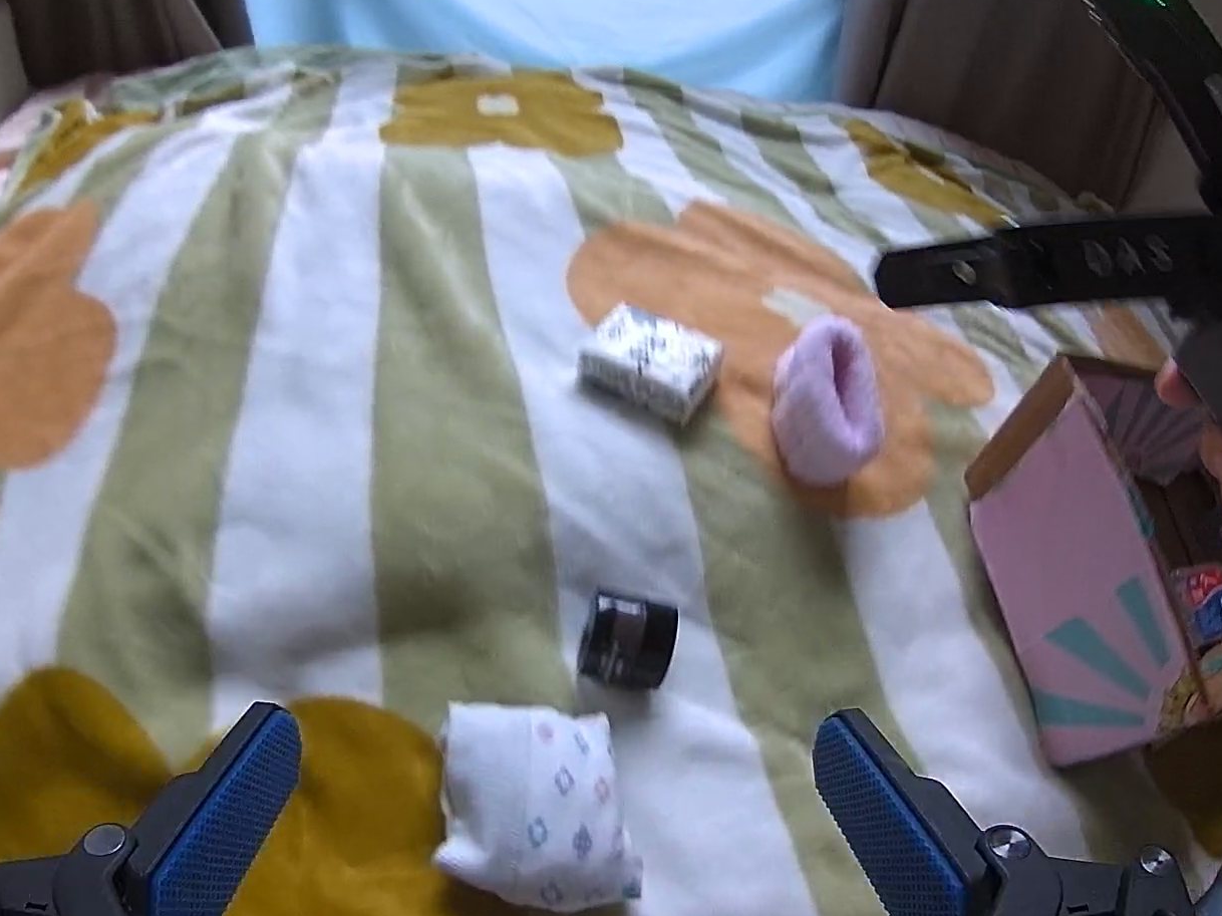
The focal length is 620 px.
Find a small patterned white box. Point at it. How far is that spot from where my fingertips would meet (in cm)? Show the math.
Where the fingertips would meet: at (558, 696), depth ~ 13.1 cm
Small patterned white box: at (656, 364), depth ~ 28.8 cm
Forward = object depth - fingertip depth = 28.8 - 13.1 = 15.7 cm
Right of the fingertips ~ 4.7 cm
Down from the fingertips ~ -11.7 cm
Total distance = sqrt(forward**2 + right**2 + down**2) = sqrt(15.7**2 + 4.7**2 + (-11.7)**2) = 20.1 cm
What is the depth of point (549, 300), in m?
0.34
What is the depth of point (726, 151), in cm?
55.5
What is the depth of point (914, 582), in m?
0.27
